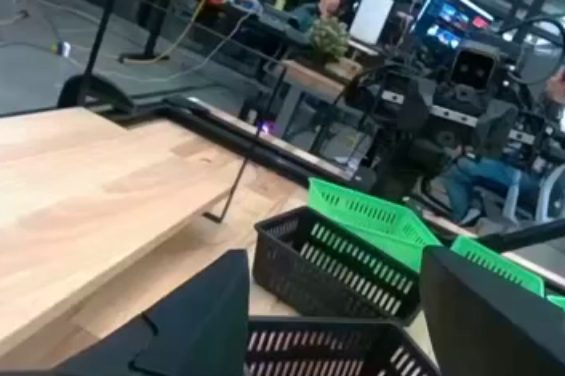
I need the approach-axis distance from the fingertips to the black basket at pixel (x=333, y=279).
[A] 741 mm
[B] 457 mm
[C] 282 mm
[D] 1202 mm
[C]

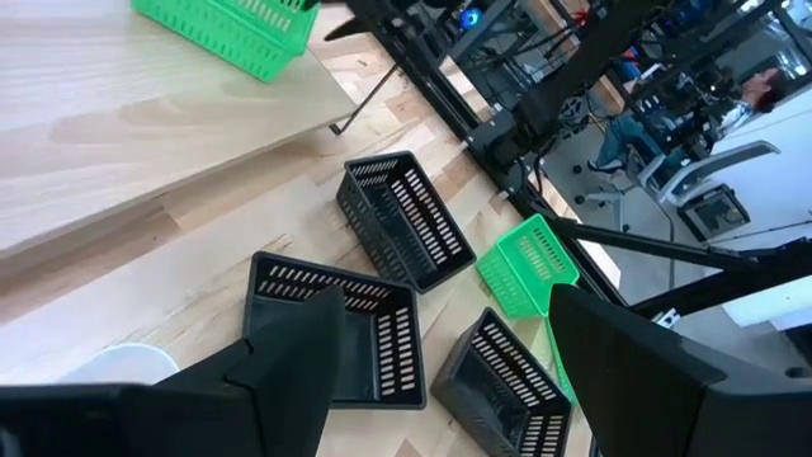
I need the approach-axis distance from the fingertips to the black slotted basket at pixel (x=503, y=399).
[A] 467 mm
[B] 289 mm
[B]

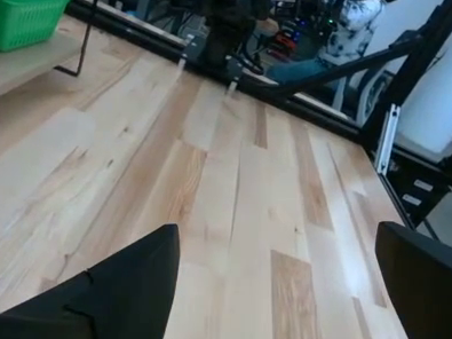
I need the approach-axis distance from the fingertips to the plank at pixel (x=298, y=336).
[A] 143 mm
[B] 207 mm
[A]

